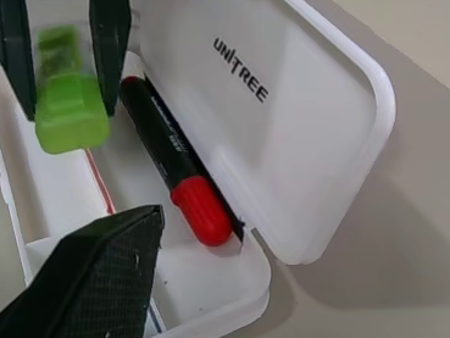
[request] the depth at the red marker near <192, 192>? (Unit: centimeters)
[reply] 21.0 cm
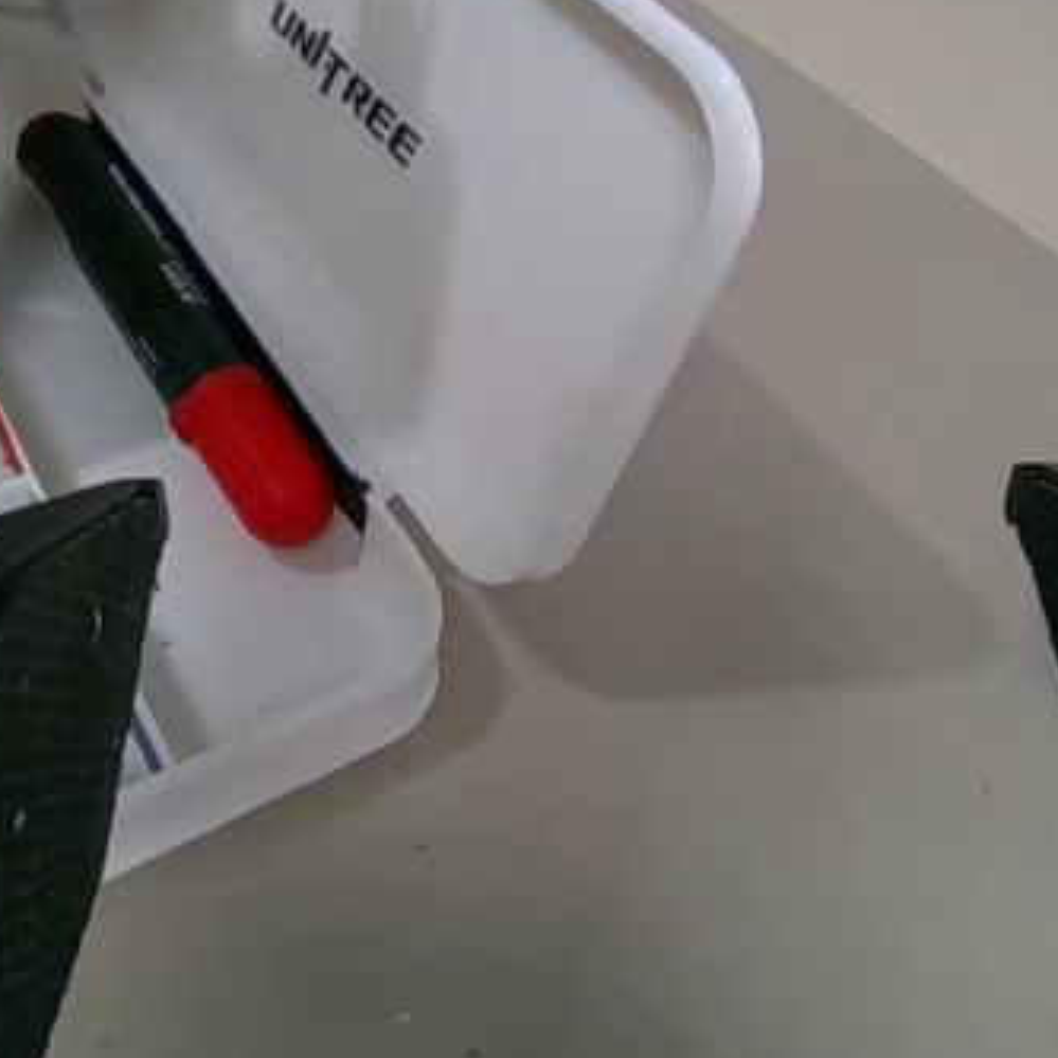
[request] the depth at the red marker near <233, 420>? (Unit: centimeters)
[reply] 20.2 cm
